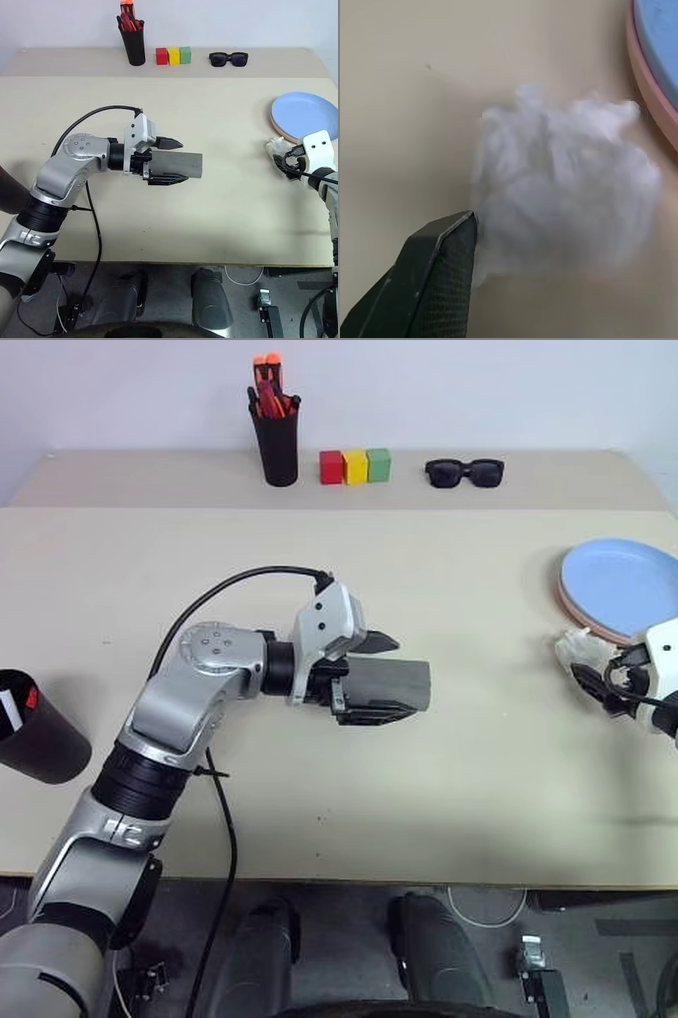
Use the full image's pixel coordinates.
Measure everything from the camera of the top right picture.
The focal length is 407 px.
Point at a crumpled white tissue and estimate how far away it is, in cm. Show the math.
Location: (563, 195)
Edges: (474, 186), (660, 181)
Span in pixels = sqrt((660 - 474)^2 + (186 - 181)^2) = 186 px
Actual span ≈ 5.0 cm
Distance = focal length * actual span / span in pixels = 407 * 5.0 / 186 = 10.9 cm
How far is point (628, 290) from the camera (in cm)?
11.2
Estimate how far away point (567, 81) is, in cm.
17.0
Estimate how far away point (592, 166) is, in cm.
10.2
